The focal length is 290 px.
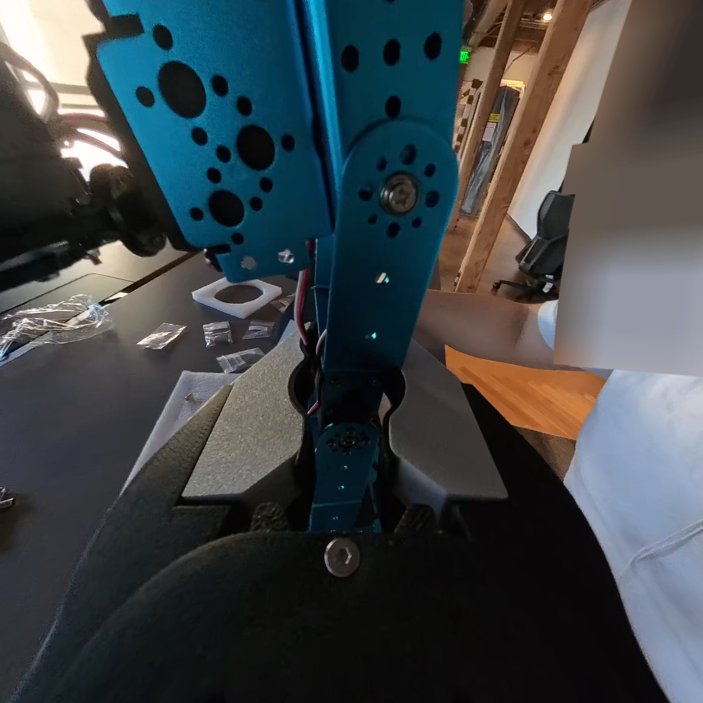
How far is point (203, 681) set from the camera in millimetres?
38

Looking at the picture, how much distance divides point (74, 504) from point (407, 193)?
37.4cm

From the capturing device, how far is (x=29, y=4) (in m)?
2.613

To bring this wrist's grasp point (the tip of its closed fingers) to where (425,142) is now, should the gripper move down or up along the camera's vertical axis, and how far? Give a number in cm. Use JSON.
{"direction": "up", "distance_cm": 2.6}

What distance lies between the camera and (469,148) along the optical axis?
163.44 inches

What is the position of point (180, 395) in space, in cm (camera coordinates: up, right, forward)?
(-5.5, -21.5, 37.2)

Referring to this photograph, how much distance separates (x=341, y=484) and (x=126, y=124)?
0.135 metres

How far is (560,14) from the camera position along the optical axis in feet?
6.135

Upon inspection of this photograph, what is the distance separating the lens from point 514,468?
0.224 feet

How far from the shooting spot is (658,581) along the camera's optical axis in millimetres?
217

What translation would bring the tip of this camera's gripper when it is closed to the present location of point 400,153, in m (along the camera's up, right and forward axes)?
(0.024, 0.010, -0.095)

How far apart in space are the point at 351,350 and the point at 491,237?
10.136 feet

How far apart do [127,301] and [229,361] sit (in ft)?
0.847

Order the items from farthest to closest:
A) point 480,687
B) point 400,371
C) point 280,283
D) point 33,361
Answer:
point 280,283 > point 33,361 > point 400,371 > point 480,687

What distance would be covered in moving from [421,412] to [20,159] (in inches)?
4.27

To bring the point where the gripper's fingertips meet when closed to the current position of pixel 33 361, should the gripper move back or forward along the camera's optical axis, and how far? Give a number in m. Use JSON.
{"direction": "forward", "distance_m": 0.236}

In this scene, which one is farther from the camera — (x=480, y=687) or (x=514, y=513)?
(x=514, y=513)

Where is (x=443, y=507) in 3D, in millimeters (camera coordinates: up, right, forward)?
(-33, 20, 63)

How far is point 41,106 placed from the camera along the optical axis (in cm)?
7.4

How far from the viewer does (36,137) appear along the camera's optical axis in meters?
0.066

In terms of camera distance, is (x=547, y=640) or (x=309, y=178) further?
(x=309, y=178)

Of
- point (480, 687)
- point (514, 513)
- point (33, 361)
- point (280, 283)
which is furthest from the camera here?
point (280, 283)

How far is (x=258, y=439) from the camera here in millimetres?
76

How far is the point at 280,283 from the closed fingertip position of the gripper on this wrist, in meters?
0.520

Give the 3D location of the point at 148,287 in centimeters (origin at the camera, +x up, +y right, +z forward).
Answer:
(12.1, -38.5, 56.0)

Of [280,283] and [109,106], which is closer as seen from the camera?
[109,106]

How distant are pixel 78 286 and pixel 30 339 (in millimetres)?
163
